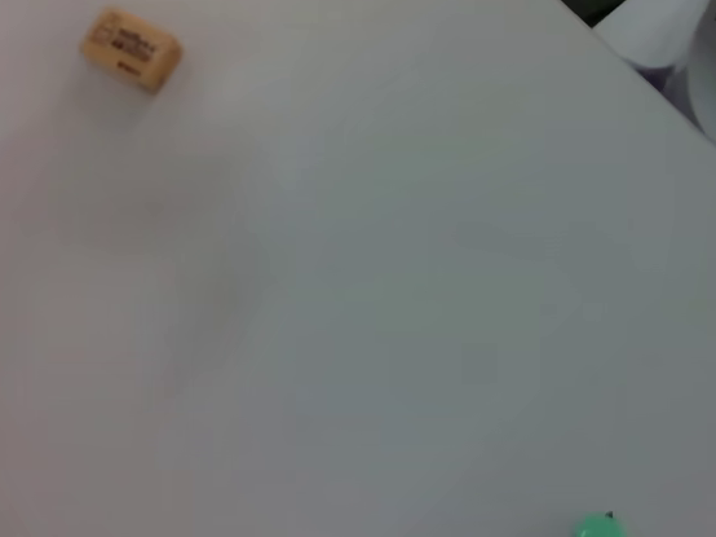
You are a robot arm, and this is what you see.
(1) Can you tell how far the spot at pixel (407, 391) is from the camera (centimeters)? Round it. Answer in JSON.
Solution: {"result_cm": 26}
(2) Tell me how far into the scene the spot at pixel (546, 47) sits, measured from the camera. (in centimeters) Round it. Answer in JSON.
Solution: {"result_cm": 29}
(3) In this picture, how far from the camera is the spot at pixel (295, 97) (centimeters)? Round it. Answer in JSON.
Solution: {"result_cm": 30}
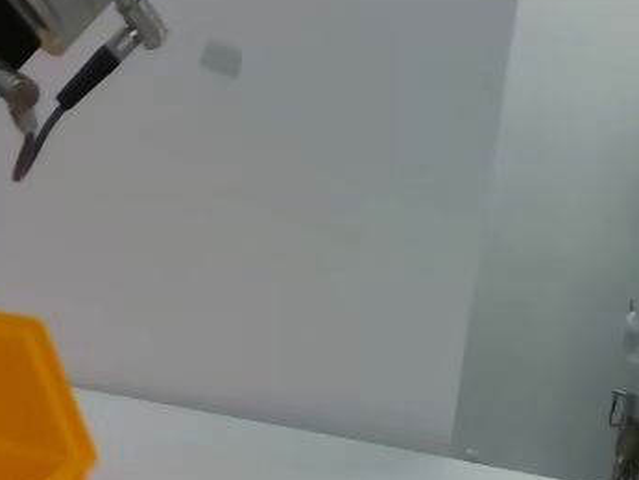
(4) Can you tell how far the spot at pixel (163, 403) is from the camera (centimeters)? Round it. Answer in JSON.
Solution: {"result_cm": 85}
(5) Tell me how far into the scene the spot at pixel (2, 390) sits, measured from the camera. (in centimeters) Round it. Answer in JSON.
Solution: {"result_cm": 51}
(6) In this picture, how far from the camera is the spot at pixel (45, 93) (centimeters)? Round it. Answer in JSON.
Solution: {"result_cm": 84}
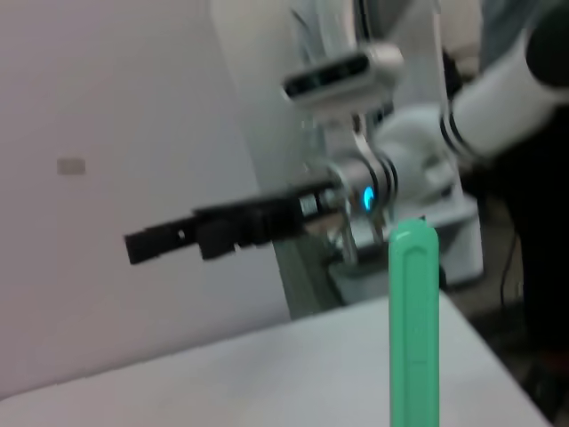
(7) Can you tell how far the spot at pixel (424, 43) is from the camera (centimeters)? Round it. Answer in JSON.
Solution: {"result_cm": 181}
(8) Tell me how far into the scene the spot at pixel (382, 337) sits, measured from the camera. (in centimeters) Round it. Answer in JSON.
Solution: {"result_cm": 64}
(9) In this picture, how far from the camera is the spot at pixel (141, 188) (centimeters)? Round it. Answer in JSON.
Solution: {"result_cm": 65}
